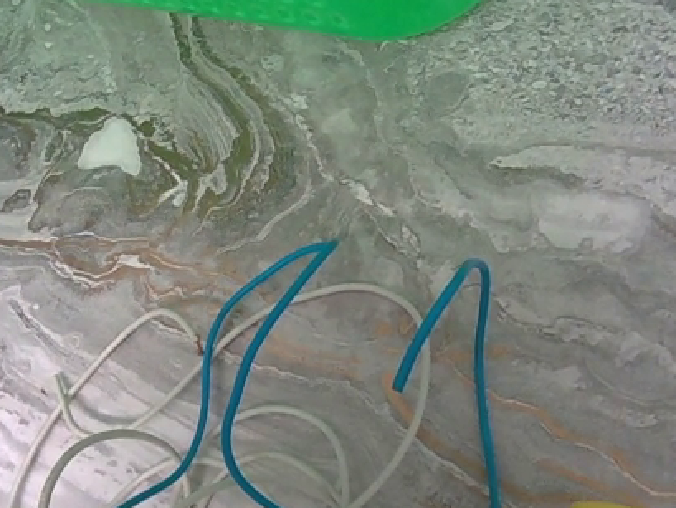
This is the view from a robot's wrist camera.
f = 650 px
the point at x=473, y=330 camera distance ... 6 in
closer one (the point at x=597, y=376, the point at x=260, y=227) ... the point at x=597, y=376
depth of the point at x=495, y=295 ... 6 in
the point at x=506, y=187 z distance from camera ... 6 in
depth of the point at x=392, y=300 ... 6 in
est. distance the point at x=597, y=376 to the point at x=313, y=503 ... 3 in
